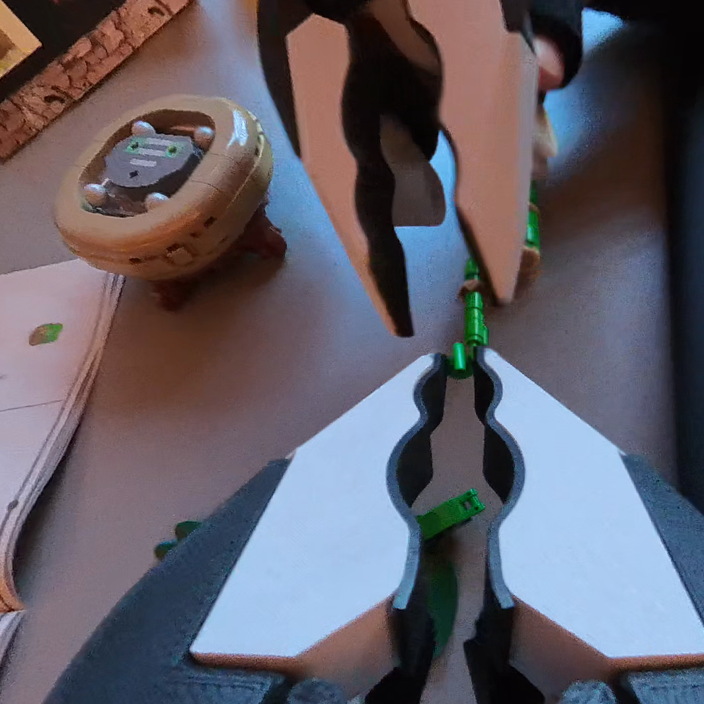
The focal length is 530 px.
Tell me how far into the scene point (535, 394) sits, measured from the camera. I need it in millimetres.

107 millimetres

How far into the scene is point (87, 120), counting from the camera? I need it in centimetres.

43.7 centimetres

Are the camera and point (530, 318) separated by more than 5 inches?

Yes

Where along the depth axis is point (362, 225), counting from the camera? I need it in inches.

6.4 inches

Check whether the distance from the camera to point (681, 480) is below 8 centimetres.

No

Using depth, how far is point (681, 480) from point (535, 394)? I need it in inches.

3.4 inches

